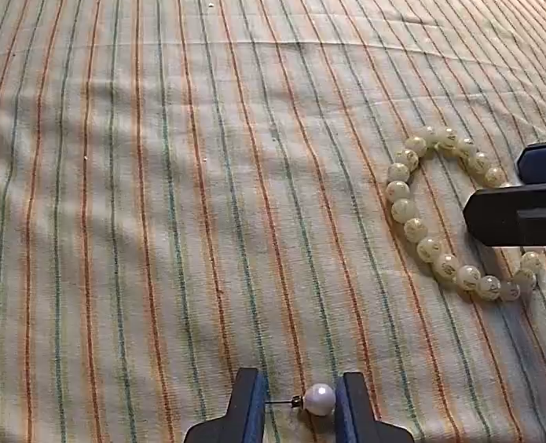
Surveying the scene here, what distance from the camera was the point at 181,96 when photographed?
0.170 meters

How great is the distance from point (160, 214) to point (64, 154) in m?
0.042

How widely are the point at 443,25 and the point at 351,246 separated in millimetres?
143

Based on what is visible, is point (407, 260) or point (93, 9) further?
point (93, 9)

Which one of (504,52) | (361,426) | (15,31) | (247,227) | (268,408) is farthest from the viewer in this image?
(504,52)

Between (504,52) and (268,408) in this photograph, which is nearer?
(268,408)

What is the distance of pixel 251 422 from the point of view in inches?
3.73

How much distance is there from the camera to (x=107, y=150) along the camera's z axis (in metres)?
0.153

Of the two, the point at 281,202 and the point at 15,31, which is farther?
the point at 15,31

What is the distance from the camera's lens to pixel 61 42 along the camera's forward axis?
0.596 ft

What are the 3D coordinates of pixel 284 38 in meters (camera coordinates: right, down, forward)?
(0.004, -0.077, 0.194)

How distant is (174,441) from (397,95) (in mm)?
147

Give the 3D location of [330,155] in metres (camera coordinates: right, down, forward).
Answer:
(0.019, -0.023, 0.163)

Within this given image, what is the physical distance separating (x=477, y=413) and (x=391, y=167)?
0.084 m

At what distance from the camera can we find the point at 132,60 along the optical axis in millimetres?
178

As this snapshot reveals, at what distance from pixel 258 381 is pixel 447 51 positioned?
17.4 cm

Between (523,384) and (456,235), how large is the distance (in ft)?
0.175

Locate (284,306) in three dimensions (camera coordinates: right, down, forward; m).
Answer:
(0.003, 0.023, 0.133)

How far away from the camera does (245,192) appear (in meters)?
0.150

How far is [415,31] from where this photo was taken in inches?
8.28

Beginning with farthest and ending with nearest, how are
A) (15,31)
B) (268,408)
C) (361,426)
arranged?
(15,31) > (268,408) > (361,426)

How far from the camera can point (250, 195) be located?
150mm

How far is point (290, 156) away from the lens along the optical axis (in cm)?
16.0
